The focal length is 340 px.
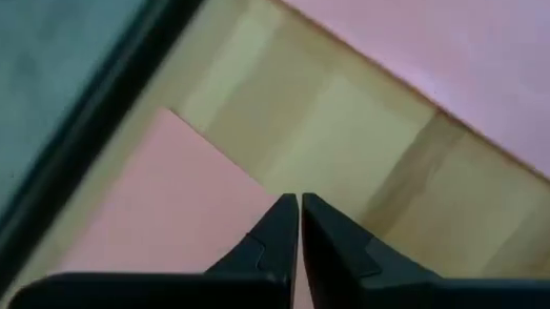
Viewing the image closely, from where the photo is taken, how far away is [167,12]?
0.198m

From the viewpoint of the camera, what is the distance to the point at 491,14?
138 mm

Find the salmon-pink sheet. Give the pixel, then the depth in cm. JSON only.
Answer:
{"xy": [177, 211], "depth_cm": 18.1}

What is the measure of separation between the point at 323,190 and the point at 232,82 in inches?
3.09

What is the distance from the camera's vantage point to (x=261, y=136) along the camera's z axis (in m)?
0.171

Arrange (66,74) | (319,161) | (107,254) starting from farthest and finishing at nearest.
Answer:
(66,74) > (107,254) > (319,161)

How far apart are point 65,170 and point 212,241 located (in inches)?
4.33

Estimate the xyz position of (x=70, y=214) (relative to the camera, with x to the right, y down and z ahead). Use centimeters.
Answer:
(-13.0, 3.8, 21.3)

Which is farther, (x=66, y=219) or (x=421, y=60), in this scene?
(x=66, y=219)

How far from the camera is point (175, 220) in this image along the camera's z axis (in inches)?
7.08

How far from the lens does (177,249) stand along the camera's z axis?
175 millimetres

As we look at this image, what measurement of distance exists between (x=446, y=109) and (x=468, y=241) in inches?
2.02

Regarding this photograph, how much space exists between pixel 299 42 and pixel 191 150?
8.1 centimetres

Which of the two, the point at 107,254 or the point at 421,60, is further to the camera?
the point at 107,254

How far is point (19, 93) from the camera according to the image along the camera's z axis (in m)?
1.740

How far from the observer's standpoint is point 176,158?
189mm

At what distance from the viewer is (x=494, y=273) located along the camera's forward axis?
12.0 centimetres

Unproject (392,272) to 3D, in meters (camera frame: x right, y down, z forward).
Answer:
(0.020, 0.021, 0.059)
